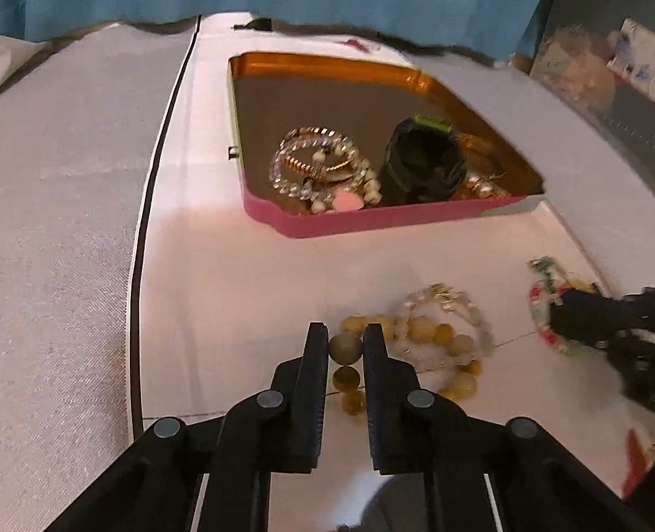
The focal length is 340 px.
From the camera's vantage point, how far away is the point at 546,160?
0.32m

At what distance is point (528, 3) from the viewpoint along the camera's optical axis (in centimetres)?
39.7

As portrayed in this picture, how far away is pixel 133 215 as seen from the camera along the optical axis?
17.7cm

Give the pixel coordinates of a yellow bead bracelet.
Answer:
(451, 338)

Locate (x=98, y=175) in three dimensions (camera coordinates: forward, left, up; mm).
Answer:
(191, 161, 60)

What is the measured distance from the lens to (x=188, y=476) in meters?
0.07

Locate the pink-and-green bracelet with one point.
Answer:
[540, 307]

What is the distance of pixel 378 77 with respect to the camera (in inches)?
14.19

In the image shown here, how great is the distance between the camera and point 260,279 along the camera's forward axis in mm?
167

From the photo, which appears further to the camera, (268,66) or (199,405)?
(268,66)

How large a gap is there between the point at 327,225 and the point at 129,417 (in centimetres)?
14.1

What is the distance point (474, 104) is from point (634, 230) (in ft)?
0.86

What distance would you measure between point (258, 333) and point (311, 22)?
0.47 metres

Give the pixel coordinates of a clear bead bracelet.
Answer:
[436,296]

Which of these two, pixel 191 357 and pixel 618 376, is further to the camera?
pixel 618 376

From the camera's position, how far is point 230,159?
0.723 ft

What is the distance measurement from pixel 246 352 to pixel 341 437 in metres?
0.05

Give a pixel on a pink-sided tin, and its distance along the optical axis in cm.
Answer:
(376, 219), 19.5 cm

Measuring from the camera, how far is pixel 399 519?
0.11m

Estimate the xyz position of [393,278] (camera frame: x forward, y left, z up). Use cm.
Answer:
(18.1, -3.5, -0.7)

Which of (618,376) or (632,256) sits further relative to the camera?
(632,256)
